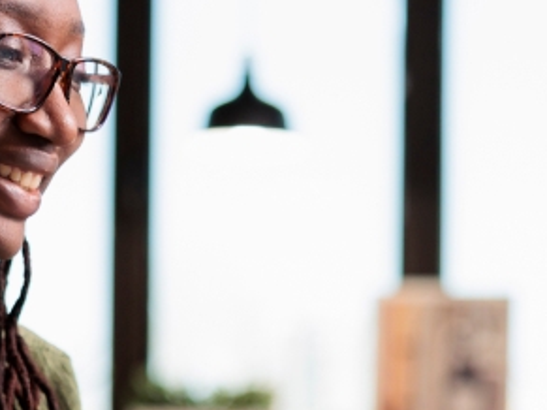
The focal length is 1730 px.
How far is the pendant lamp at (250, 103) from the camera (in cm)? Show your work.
Edges: (206, 123), (287, 123)
True span: about 18.6 cm
Span in pixels = 287 - 206 = 81 px
Distance = focal length * true span / span in pixels = 1730 * 18.6 / 81 = 397.3 cm
